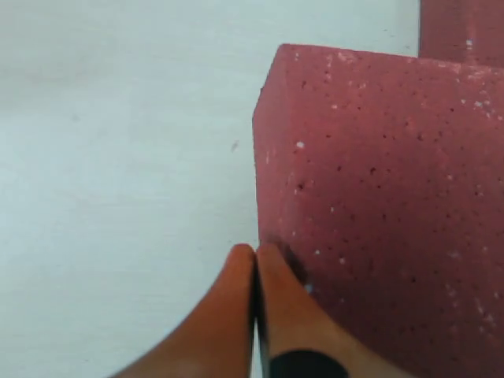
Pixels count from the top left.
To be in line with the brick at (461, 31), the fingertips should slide 13 cm to the right.
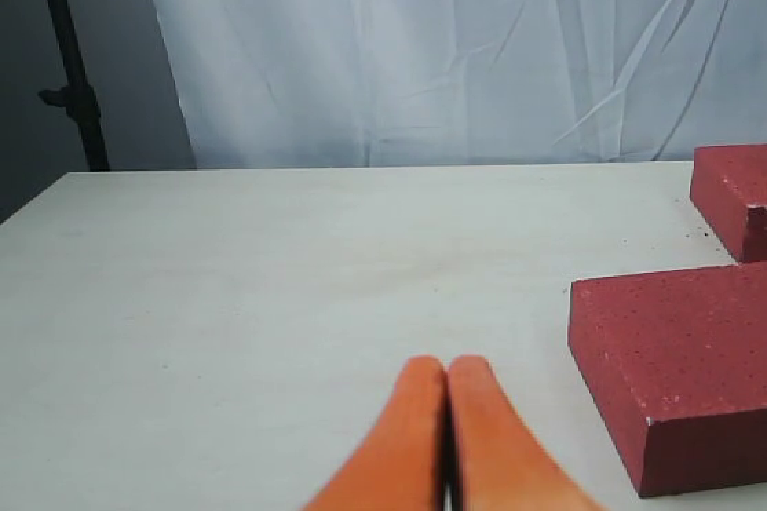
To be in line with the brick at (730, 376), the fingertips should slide 14 cm to the right.
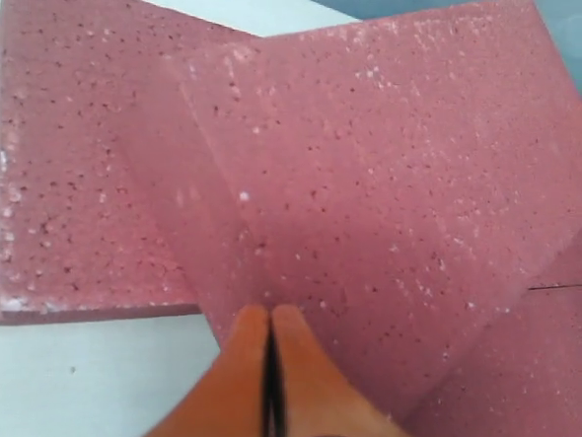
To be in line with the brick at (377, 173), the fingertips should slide 4 cm to the right.
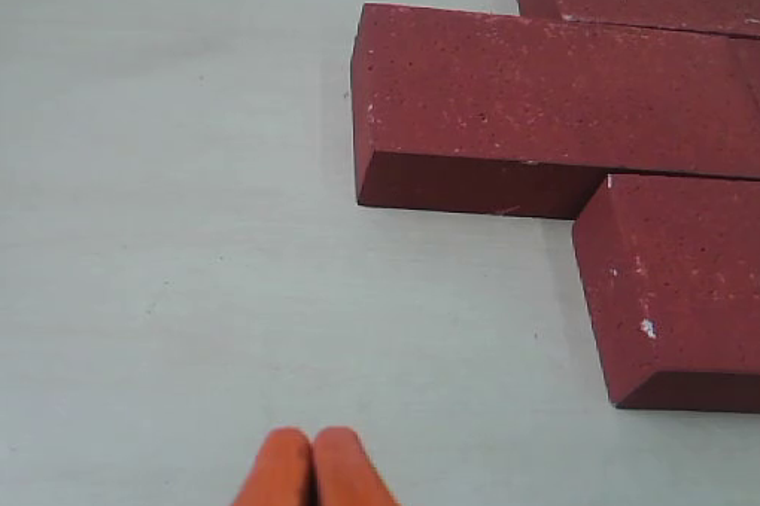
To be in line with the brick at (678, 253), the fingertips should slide 19 cm to the right.
